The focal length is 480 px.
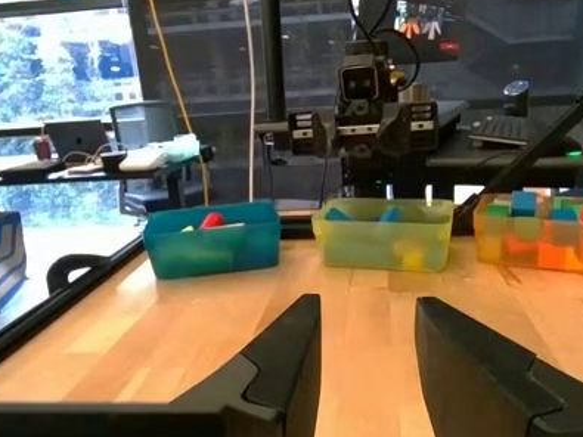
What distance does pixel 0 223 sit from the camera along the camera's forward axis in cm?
289.3

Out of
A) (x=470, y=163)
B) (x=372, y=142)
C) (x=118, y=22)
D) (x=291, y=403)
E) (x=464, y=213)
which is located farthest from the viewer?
(x=118, y=22)

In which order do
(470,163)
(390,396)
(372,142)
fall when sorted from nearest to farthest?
(390,396) < (372,142) < (470,163)

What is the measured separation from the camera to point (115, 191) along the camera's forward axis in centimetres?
331.3

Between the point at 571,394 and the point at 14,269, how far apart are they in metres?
3.341

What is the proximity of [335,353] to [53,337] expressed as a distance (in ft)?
1.007

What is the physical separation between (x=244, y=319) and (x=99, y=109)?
3.249 meters

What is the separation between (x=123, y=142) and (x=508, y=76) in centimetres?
255.8

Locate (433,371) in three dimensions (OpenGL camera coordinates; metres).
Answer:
(0.027, -0.029, -0.089)

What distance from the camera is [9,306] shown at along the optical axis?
2756mm

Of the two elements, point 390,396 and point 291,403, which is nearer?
point 291,403

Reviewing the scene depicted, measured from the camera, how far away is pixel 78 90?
3370 millimetres

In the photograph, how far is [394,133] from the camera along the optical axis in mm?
561

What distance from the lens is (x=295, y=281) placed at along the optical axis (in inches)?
24.36

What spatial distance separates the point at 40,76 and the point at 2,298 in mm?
1554

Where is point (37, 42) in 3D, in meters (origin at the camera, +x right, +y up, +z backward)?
(-1.693, 1.178, -3.305)

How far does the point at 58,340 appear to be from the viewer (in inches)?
20.18

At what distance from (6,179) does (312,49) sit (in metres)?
1.808

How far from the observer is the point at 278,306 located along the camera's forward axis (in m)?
0.550

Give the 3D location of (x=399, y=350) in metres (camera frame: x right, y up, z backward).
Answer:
(0.102, -0.124, -0.440)

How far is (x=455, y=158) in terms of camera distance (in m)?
1.004

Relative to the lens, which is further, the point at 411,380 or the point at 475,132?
the point at 475,132

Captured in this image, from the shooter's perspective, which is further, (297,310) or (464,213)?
(464,213)
